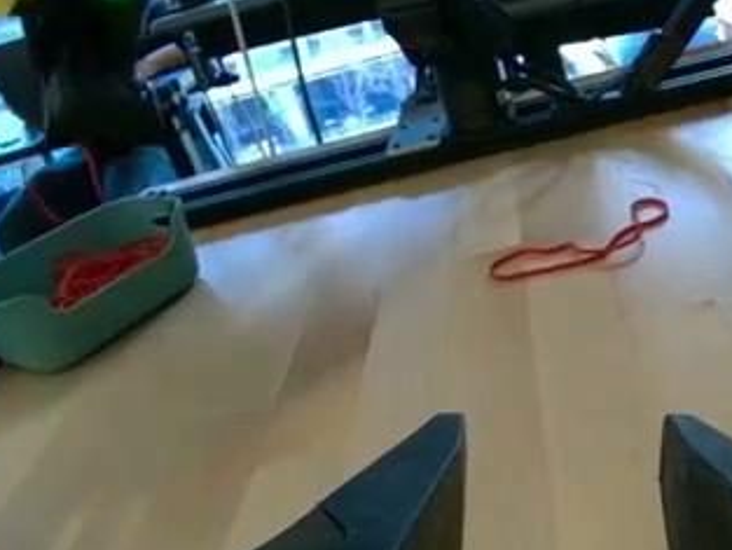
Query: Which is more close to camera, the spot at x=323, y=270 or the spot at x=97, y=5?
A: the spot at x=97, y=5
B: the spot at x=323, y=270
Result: A
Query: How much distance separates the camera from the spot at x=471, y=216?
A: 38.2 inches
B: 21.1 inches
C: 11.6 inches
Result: B
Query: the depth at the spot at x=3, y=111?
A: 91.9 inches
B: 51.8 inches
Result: A
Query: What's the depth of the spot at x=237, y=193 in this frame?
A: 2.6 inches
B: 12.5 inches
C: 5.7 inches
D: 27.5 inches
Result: D
